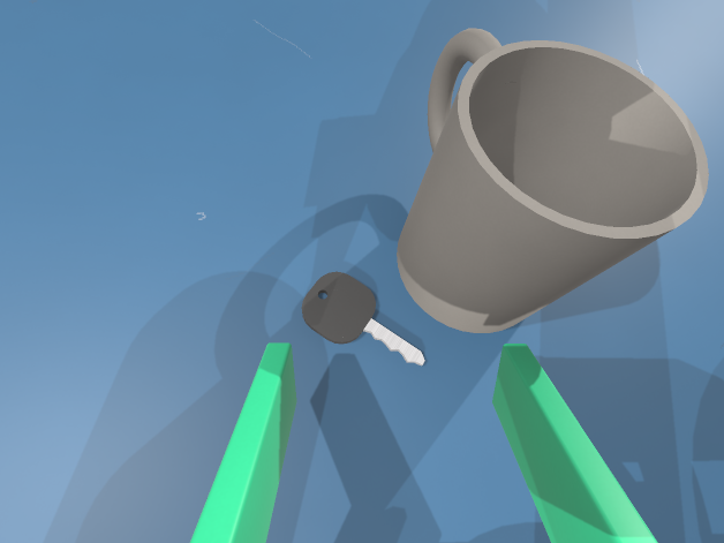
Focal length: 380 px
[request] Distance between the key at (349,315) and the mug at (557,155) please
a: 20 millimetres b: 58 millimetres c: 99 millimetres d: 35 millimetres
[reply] c
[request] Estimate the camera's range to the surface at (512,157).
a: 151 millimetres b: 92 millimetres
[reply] a
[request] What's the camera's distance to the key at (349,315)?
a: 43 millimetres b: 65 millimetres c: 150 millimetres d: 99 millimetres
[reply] c
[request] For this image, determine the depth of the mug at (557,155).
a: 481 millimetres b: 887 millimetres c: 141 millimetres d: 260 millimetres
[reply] c
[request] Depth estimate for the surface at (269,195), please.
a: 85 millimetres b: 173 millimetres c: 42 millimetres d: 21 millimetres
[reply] b
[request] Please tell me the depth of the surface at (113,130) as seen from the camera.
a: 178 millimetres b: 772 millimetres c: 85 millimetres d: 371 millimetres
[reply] a
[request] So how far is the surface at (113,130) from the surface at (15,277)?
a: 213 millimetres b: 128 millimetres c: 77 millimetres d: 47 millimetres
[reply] c
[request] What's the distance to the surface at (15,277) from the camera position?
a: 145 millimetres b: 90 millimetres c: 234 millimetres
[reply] a
